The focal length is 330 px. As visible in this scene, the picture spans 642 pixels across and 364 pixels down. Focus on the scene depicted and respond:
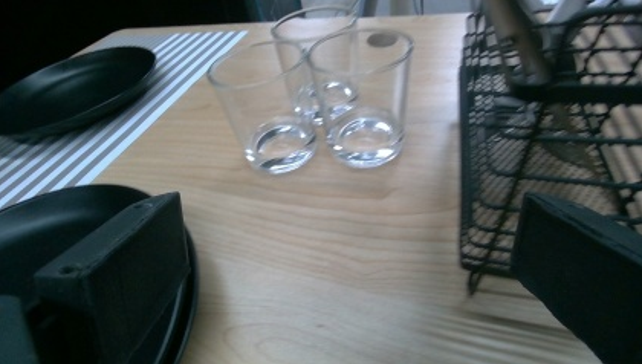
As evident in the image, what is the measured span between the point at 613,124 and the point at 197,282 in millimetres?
317

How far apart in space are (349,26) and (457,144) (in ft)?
0.416

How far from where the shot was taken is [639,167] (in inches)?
8.60

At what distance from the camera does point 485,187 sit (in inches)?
9.16

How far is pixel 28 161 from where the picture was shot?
13.87 inches

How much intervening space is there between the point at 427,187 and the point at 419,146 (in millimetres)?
47

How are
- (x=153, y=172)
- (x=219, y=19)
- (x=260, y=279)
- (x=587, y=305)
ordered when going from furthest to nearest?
(x=219, y=19) > (x=153, y=172) > (x=260, y=279) > (x=587, y=305)

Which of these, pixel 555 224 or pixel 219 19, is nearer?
pixel 555 224

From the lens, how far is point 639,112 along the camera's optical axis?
10.14 inches

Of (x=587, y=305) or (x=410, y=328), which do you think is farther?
(x=410, y=328)

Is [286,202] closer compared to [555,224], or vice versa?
[555,224]

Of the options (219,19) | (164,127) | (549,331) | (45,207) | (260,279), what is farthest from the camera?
(219,19)

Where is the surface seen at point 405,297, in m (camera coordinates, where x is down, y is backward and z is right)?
(0.065, -0.187, 0.048)

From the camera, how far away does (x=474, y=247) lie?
196 mm

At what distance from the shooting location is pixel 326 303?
7.56 inches

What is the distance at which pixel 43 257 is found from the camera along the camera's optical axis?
0.230 metres

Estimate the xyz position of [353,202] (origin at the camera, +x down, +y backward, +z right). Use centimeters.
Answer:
(1.5, -24.2, 2.4)

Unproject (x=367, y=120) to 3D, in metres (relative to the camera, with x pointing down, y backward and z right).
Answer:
(-0.044, -0.235, 0.033)

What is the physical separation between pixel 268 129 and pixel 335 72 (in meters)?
0.066

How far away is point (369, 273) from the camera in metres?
0.201

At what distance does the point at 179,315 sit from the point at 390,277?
11.8 centimetres

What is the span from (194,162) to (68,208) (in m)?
0.102

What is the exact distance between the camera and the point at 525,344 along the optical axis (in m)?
0.161
